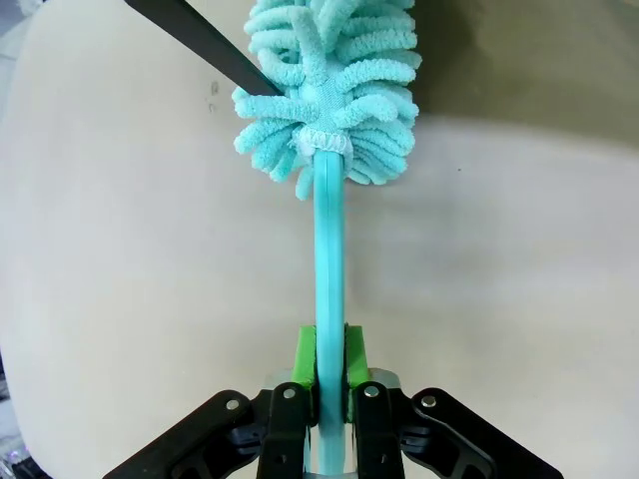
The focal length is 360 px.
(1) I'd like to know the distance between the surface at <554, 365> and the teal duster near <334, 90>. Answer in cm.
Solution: 19
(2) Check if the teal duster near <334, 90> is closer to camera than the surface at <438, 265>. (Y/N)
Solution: Y
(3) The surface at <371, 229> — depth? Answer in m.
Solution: 0.20
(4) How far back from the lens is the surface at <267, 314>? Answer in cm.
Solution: 21
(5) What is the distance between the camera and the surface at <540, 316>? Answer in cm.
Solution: 18
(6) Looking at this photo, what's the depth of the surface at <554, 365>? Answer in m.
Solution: 0.18
